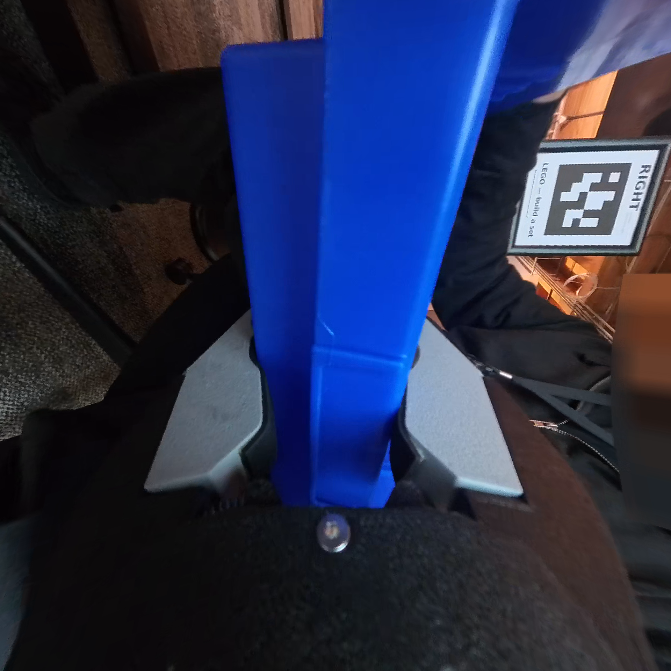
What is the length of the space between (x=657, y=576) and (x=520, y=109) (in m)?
0.411

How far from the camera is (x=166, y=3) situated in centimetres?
69.5

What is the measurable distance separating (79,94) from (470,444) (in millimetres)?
593

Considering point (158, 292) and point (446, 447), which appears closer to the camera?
point (446, 447)

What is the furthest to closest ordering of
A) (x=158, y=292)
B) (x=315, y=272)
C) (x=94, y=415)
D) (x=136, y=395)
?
(x=158, y=292) > (x=136, y=395) > (x=94, y=415) > (x=315, y=272)

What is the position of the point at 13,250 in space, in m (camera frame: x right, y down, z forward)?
(-0.469, -0.123, 0.410)

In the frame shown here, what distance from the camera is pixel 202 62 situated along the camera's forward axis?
0.826 meters

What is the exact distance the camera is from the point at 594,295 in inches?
143.73

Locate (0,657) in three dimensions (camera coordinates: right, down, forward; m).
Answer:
(-0.138, 0.132, 0.116)

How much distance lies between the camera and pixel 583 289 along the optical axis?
12.382 ft

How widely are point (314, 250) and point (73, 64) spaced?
2.608 feet

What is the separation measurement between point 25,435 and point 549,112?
0.489m

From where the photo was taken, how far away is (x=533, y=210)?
26.39 inches

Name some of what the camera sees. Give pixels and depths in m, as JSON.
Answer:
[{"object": "framed marker card", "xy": [588, 196], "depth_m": 0.650}, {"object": "dark-clothed person", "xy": [490, 254], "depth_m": 0.378}, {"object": "blue wall", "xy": [363, 217], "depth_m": 0.052}]

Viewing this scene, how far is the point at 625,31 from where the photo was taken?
0.247 feet

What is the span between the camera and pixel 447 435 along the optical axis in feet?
0.234

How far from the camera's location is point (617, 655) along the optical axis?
4.0 cm

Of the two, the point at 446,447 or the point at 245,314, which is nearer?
the point at 446,447
